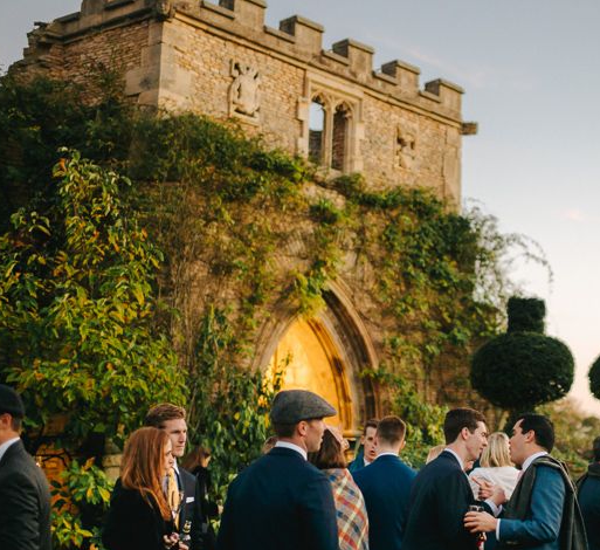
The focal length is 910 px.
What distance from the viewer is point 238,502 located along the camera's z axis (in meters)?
4.06

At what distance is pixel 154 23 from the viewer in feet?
43.0

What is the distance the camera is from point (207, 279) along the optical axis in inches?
506

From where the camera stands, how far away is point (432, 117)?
55.6 feet

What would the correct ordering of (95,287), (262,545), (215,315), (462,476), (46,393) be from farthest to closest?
(215,315) → (95,287) → (46,393) → (462,476) → (262,545)

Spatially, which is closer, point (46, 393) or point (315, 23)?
point (46, 393)

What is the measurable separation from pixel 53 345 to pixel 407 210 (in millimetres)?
7958

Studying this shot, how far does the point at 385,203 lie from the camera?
1539 centimetres

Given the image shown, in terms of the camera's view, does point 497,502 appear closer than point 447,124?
Yes

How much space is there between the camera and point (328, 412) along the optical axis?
13.9ft

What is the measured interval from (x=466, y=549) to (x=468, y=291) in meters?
11.9

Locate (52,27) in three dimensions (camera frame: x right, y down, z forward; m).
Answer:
(-3.85, -3.84, 14.29)

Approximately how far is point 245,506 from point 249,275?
30.9 feet

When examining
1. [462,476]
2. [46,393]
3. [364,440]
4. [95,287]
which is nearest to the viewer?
[462,476]

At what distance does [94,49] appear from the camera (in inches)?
544

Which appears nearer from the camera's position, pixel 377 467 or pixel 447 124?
pixel 377 467

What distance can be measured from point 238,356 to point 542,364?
173 inches

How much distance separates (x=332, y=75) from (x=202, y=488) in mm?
10583

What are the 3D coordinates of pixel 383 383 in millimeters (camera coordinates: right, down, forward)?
(1382, 1799, 15163)

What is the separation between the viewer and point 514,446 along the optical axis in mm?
4855

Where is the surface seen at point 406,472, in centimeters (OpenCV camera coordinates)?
(64, 119, 552)

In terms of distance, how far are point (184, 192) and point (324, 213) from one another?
9.42 feet

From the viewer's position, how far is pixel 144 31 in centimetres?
1322
